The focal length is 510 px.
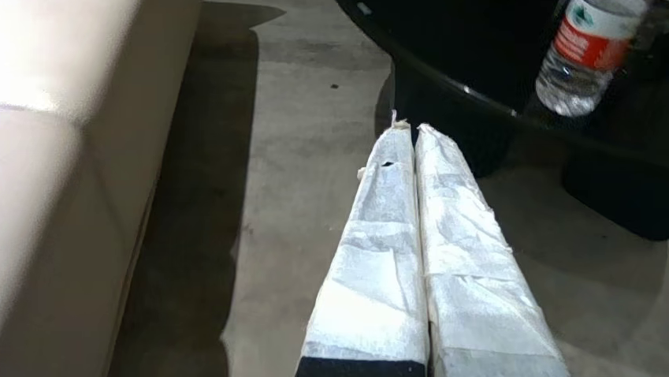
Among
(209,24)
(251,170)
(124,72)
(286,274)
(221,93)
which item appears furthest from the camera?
(209,24)

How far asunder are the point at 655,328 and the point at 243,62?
1046 mm

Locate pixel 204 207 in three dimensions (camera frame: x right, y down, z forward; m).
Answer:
(-0.239, 0.035, 0.951)

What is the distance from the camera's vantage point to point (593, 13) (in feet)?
1.438

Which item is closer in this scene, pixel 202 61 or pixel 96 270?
pixel 96 270

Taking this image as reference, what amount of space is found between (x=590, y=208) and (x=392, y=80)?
554 mm

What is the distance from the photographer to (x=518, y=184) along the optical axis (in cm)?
105.9

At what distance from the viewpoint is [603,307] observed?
34.14 inches

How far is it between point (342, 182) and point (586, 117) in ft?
1.851

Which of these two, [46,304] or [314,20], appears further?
[314,20]

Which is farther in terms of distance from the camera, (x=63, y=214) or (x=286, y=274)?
(x=286, y=274)

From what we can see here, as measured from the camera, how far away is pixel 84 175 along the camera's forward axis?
482mm

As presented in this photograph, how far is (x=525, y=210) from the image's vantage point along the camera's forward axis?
1.008m

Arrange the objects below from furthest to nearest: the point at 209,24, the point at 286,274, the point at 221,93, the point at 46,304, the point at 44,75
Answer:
the point at 209,24 > the point at 221,93 > the point at 286,274 > the point at 44,75 > the point at 46,304

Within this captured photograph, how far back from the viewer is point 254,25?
139.3cm

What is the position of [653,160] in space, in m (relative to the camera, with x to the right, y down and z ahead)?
(0.313, -0.027, 0.480)

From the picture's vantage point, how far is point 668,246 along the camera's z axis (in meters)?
0.973

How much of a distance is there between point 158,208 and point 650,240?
950 mm

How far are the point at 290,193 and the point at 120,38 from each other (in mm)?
477

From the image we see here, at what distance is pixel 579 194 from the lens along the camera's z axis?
3.377ft

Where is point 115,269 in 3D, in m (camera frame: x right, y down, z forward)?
(-0.245, 0.090, 0.585)

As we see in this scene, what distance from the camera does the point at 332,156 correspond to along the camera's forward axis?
107.2 centimetres

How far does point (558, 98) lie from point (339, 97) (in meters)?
0.744
